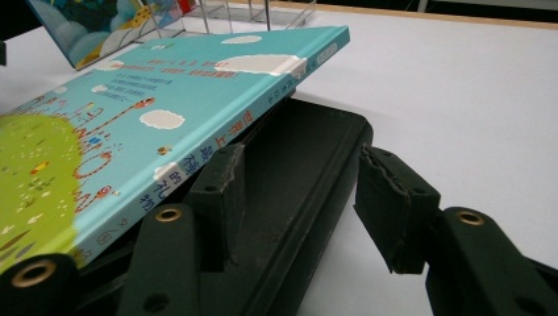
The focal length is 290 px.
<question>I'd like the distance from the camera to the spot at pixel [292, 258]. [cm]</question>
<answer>12.0 cm</answer>
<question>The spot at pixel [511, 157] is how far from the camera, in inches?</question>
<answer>7.7 in</answer>
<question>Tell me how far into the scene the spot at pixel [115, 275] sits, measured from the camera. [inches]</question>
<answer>2.5 in</answer>
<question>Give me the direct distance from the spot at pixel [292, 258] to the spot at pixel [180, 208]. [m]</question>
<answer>0.064 m</answer>
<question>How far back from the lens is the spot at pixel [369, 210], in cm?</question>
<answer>9.3 cm</answer>
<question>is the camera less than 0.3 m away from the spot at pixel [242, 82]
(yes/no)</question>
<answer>Yes</answer>
